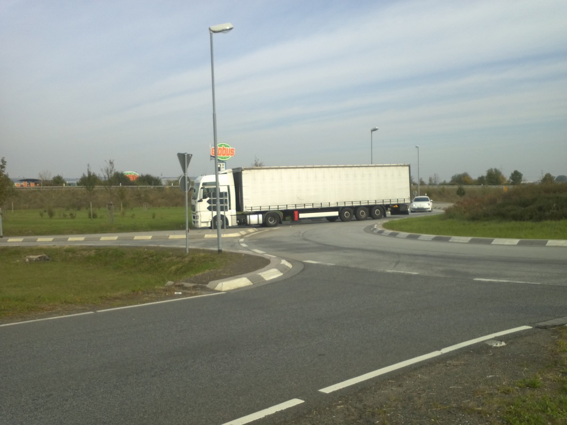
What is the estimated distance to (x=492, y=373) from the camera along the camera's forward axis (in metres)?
4.79

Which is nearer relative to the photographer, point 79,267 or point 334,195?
point 79,267

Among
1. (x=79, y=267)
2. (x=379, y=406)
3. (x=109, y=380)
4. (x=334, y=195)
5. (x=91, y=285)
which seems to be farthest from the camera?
(x=334, y=195)

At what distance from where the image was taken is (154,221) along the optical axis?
1396 inches

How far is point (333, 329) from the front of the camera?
6797 mm

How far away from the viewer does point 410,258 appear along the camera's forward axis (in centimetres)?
1438

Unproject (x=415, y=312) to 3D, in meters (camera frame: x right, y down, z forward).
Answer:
(1.90, 1.45, 7.58)

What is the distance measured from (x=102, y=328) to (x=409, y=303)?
461 centimetres

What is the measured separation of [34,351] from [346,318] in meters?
4.02

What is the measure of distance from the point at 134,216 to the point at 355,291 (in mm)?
34923

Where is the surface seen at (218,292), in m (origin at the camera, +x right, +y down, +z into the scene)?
(-1.30, 1.59, 10.40)

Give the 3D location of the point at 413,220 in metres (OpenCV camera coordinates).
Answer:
(7.02, 0.42, 28.23)

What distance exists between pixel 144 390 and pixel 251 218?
27.2 m

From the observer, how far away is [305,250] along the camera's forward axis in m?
17.8

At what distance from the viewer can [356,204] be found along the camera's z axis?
34906 millimetres

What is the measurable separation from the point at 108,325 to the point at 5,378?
2310 mm

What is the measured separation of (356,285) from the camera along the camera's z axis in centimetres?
1032

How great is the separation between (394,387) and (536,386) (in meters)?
1.14

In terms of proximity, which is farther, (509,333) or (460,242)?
(460,242)

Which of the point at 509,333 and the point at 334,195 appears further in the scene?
the point at 334,195

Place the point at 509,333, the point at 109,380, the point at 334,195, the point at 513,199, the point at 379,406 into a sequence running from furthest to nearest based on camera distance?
the point at 334,195
the point at 513,199
the point at 509,333
the point at 109,380
the point at 379,406

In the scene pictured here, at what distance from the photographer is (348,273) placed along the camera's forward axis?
39.7ft

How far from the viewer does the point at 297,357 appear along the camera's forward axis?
559cm
